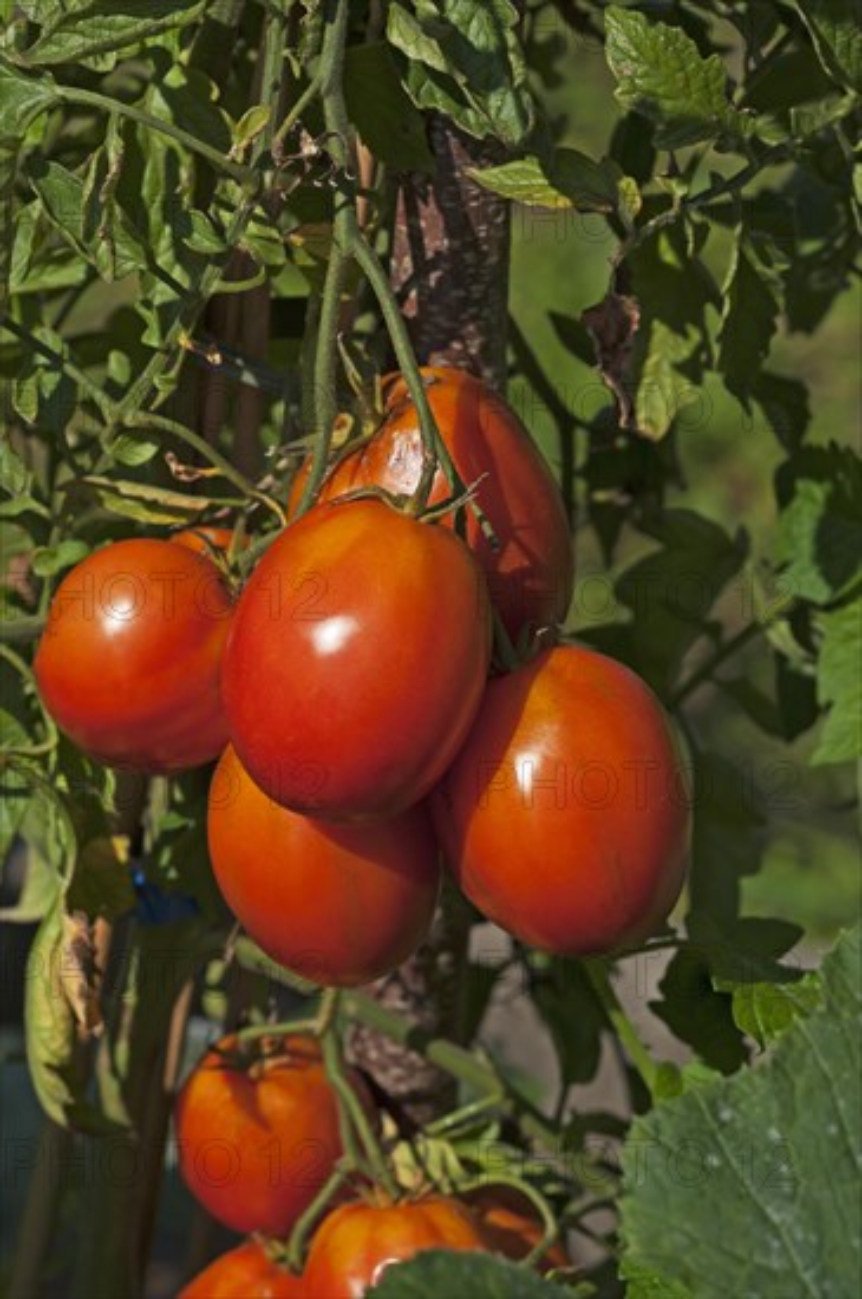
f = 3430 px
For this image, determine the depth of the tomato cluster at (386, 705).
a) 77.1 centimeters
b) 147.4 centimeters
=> a
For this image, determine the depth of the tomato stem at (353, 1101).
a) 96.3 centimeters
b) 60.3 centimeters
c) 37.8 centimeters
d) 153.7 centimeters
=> a
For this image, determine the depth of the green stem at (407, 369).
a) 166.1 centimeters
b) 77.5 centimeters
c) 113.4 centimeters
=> b
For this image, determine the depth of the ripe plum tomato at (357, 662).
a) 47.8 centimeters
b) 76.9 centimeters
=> b
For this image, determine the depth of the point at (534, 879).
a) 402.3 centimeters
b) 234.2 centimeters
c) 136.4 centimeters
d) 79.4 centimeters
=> d
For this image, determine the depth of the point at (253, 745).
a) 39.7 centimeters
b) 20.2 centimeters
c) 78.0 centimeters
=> c
